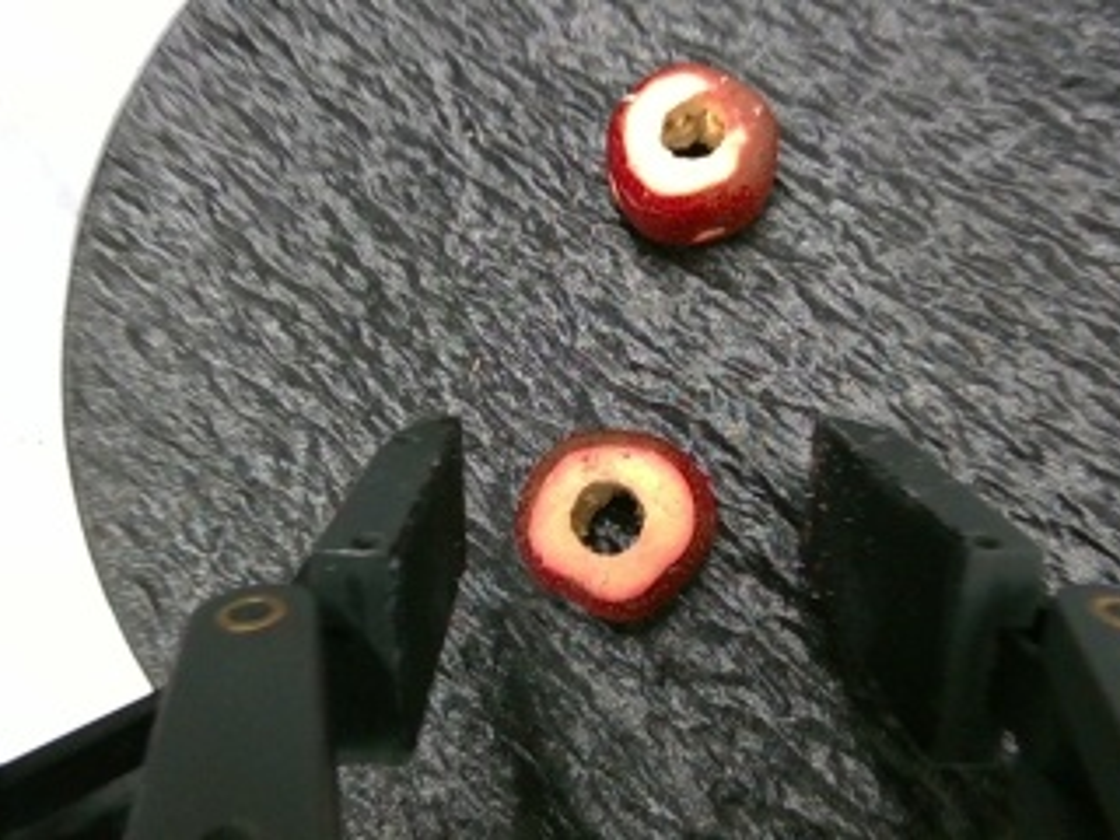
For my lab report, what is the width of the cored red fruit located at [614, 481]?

Around 0.028 metres.

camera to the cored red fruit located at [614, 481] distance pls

Around 0.114 metres.

